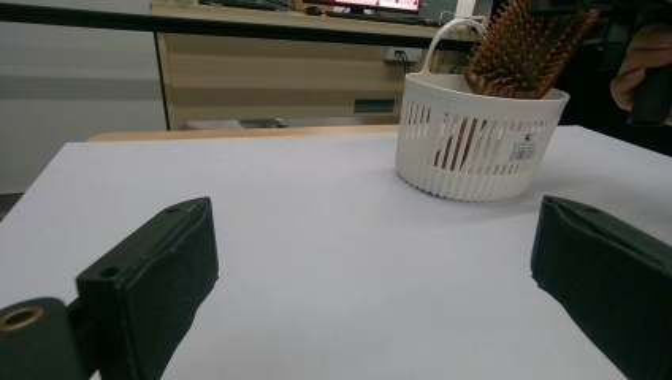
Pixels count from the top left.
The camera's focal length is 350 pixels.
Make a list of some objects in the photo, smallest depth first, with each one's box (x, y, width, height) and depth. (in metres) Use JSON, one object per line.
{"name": "white plastic basket", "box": [396, 19, 173, 182], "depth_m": 0.301}
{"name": "brown wooden hairbrush", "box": [464, 0, 135, 100], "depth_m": 0.325}
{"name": "wooden desk", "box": [151, 0, 288, 130], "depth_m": 1.501}

